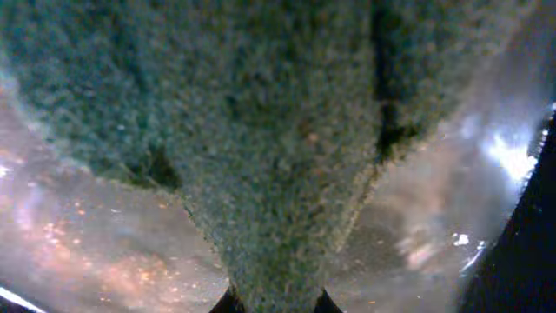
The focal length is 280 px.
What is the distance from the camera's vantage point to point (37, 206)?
8.3cm

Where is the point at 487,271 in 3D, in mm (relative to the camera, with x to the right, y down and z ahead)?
(71, 39, 93)

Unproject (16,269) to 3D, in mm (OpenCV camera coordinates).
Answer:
(-97, 43, 105)

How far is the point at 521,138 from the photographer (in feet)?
0.22

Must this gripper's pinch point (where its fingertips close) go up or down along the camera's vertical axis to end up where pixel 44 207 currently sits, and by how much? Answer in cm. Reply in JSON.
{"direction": "up", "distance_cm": 1.9}

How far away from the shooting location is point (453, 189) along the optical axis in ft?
0.26

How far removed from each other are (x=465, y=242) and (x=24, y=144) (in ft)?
0.43

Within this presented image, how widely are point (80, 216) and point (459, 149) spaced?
108mm

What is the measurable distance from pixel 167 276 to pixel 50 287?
51 millimetres

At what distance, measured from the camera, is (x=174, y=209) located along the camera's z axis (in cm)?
8.3

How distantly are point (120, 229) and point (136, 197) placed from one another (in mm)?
19

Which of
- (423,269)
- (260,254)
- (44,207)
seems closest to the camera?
(260,254)

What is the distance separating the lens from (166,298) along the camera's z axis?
0.12 metres

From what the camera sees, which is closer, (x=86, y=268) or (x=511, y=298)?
(x=511, y=298)

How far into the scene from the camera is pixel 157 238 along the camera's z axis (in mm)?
93

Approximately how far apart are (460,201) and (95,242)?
117mm

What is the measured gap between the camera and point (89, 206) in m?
0.08

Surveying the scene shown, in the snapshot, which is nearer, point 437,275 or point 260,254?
point 260,254

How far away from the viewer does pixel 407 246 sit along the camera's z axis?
95 mm

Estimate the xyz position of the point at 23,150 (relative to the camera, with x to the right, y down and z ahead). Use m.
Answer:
(-0.062, -0.001, 0.069)

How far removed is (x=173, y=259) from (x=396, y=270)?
8.2 centimetres

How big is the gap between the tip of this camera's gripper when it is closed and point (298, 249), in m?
0.04

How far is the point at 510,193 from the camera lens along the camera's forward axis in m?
0.08

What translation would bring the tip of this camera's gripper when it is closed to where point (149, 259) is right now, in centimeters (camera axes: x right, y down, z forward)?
(-4.5, 0.3, 0.6)

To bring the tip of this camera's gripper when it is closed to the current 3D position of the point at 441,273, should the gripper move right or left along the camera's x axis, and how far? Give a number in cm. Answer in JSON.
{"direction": "right", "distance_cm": 6.3}

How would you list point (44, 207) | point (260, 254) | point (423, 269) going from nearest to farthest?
1. point (260, 254)
2. point (44, 207)
3. point (423, 269)

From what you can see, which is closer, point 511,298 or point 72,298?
point 511,298
